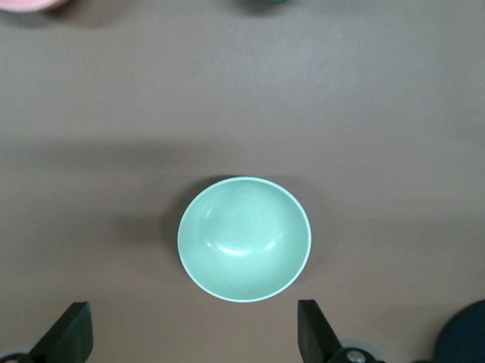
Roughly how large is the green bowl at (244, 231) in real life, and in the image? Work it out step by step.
Real span: about 13.4 cm
Edges: (198, 285), (290, 194)
Span in pixels = sqrt((290 - 198)^2 + (285 - 194)^2) = 129 px
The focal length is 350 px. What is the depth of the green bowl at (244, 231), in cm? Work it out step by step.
Depth = focal length * real span / span in pixels = 350 * 13.4 / 129 = 36.4 cm
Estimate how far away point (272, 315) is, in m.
0.43
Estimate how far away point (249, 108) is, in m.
0.37
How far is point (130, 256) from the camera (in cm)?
41.0
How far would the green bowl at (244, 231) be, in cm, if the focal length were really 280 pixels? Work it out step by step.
Depth = focal length * real span / span in pixels = 280 * 13.4 / 129 = 29.1 cm
